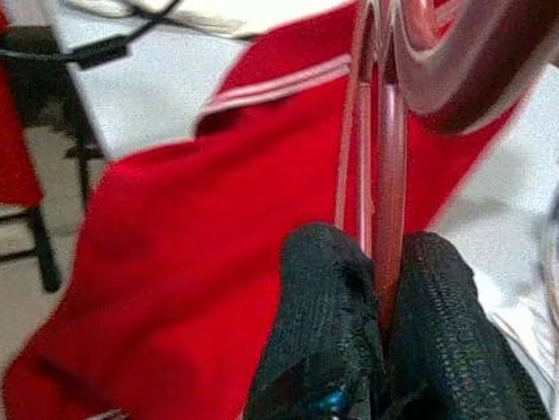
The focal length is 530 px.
Estimate the distance from the camera to the point at column 282, row 160. [m] No need to be exact. Number only.
0.31
Of the point at column 331, row 282 and the point at column 116, row 293, which has the smaller depth?
point at column 331, row 282
The point at column 475, row 3 is less than 0.074m from camera, true?
Yes.
Say whether the point at column 133, row 163 sits closer to the lens than the point at column 205, row 372 does.
No.
how far the point at column 116, row 293 from the point at column 133, row 163
[m] No need to be exact. Number only.
0.07
Is the point at column 121, row 391 less than 0.5m from the camera?
Yes.
